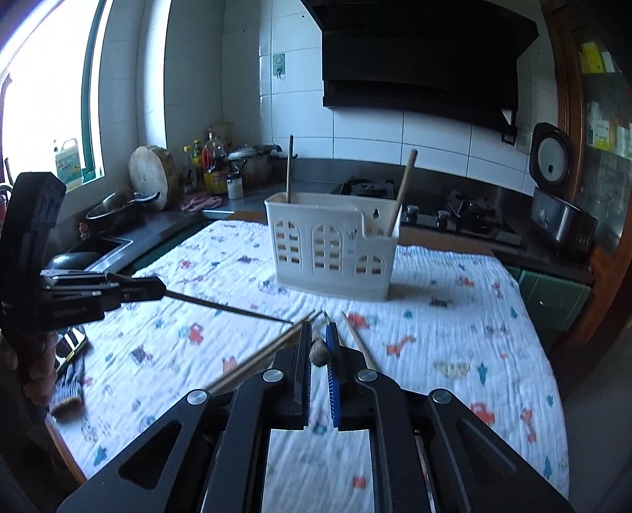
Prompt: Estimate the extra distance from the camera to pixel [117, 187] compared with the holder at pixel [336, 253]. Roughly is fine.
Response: 20 inches

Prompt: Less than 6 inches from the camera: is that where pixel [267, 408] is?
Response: Yep

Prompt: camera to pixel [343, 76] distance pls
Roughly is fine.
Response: 31 inches

